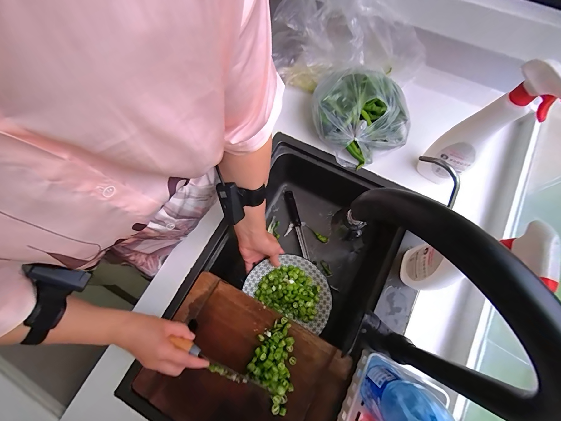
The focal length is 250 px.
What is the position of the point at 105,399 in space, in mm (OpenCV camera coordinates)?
(-428, 464, 615)

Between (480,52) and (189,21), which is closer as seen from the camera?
(189,21)

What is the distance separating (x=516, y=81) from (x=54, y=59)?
0.81 m

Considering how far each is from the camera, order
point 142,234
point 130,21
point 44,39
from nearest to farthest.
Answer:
1. point 44,39
2. point 130,21
3. point 142,234

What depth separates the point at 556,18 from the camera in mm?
449

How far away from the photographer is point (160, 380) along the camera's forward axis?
502 mm

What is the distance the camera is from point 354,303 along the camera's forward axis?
2.250 ft

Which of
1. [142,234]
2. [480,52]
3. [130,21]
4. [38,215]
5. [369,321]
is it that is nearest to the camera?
[130,21]

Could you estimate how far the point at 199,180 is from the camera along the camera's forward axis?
16.94 inches

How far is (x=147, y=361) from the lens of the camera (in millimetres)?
406

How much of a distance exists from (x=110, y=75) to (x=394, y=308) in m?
0.59

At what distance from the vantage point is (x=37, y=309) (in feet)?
1.11

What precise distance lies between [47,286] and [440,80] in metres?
0.92

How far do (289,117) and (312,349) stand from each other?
0.55 meters

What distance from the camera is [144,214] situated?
31.0cm

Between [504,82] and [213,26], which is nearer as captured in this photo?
[213,26]

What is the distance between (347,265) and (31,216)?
676 mm

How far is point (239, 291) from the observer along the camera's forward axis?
550 millimetres

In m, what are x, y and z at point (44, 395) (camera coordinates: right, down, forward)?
(-0.490, 0.385, 0.523)

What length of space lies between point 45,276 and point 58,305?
45 millimetres

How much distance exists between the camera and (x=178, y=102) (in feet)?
0.74

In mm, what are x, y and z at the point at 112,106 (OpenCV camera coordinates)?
(-127, -78, 190)

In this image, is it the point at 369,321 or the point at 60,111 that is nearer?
the point at 60,111
